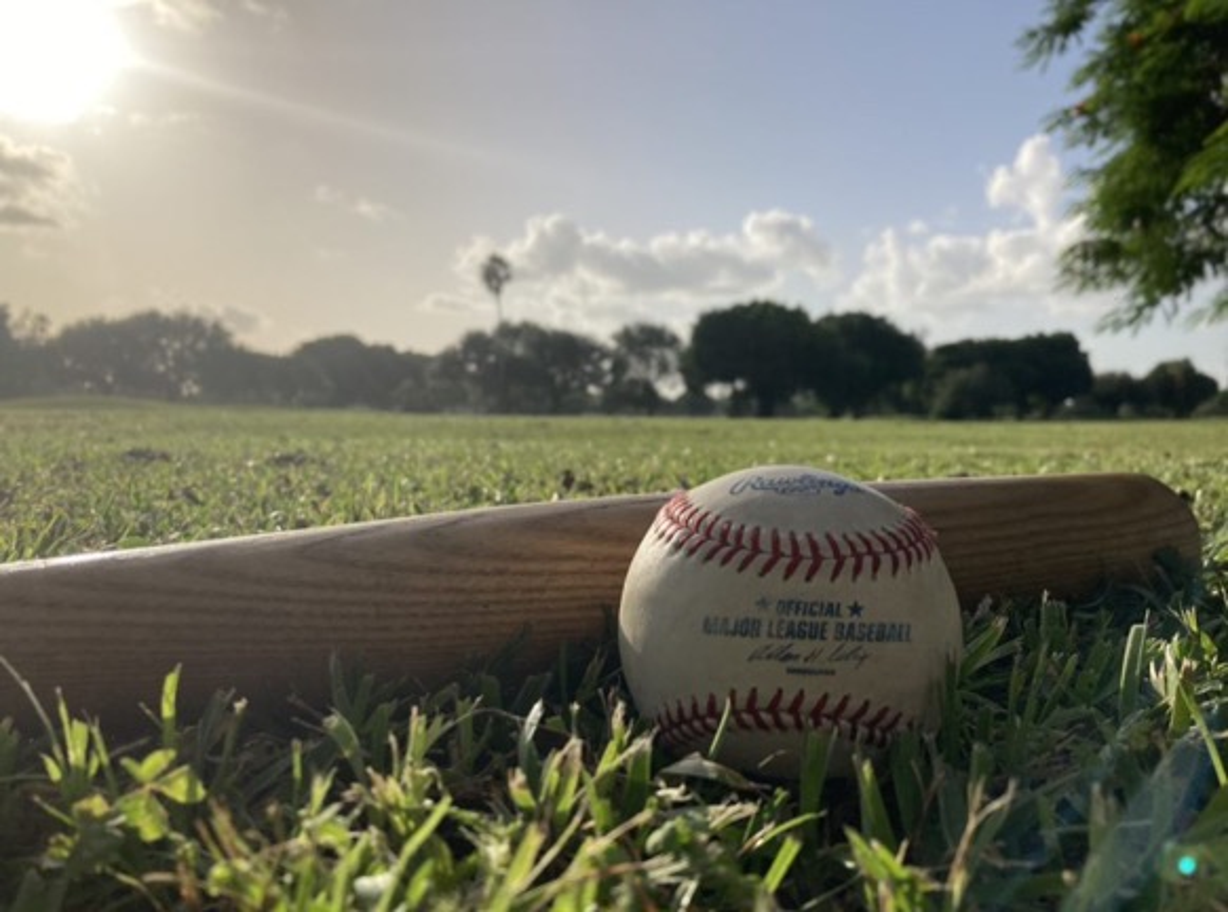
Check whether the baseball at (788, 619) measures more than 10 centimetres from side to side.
No.
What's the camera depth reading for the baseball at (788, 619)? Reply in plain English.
The estimated depth of the baseball at (788, 619) from the camera is 34 centimetres.
